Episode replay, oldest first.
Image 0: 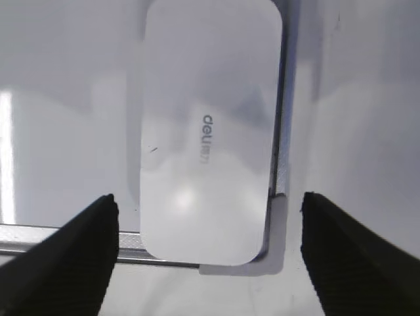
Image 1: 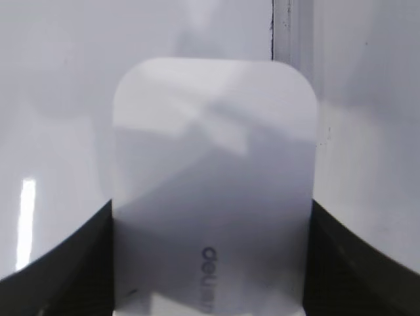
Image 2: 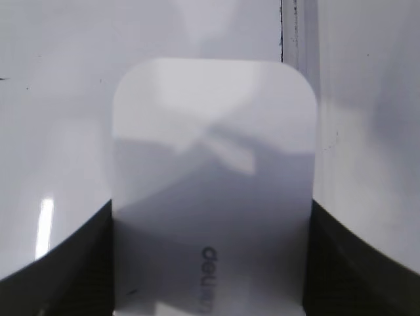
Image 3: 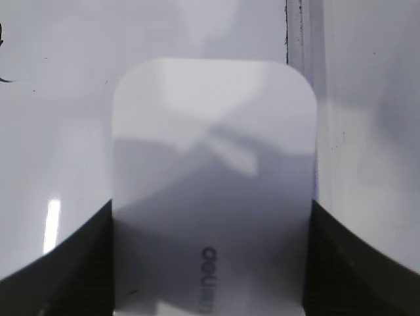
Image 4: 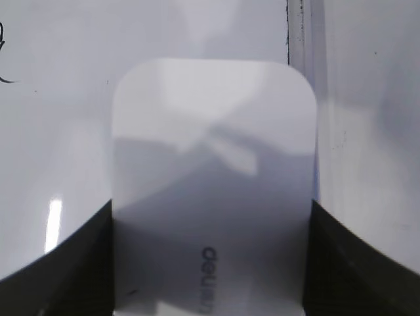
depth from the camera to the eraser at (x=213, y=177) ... 9.6 cm
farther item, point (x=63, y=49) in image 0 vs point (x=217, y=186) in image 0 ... point (x=63, y=49) in image 0
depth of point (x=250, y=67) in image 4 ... 9.4 cm
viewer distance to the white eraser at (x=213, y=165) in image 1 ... 9.6 cm
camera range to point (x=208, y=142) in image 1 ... 9.6 cm
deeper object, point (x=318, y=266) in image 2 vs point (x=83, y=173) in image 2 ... point (x=83, y=173) in image 2
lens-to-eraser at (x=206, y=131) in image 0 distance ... 15.0 cm
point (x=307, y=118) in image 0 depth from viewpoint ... 18.6 cm
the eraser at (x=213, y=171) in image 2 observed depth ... 9.5 cm
